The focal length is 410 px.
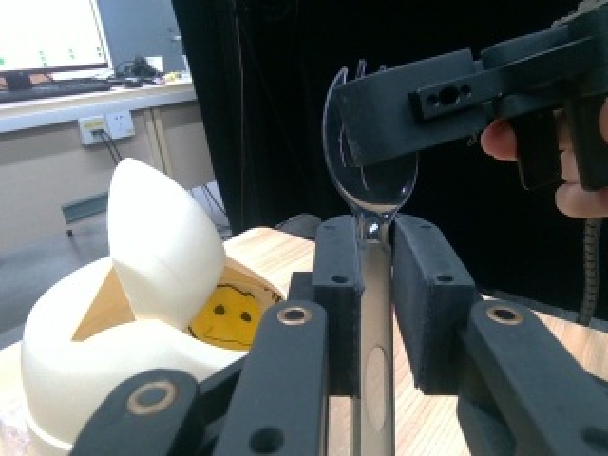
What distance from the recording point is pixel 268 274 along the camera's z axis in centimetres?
53.8

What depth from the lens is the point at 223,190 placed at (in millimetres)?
1499

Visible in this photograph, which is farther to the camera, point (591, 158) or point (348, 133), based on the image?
point (591, 158)

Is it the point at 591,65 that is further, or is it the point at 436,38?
the point at 436,38

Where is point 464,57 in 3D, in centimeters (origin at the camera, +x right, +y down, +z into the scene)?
(4.7, -5.0, 11.8)

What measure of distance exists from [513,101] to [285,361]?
0.335 feet

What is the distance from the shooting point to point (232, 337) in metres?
0.263

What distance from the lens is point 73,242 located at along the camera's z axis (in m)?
2.079

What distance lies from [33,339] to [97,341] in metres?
0.036

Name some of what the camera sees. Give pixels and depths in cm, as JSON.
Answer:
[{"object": "lit monitor", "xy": [18, 33], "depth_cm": 145.9}]

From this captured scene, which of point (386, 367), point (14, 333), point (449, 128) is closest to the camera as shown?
point (386, 367)

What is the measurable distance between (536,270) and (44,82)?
1.750 metres

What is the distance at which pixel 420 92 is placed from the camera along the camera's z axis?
0.113 metres

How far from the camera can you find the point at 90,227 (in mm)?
2227

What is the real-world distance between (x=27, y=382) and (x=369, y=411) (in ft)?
0.495

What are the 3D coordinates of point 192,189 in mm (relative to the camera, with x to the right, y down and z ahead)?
(-482, -170, 1835)

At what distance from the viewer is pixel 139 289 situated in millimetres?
158

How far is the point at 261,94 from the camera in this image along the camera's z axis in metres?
1.383
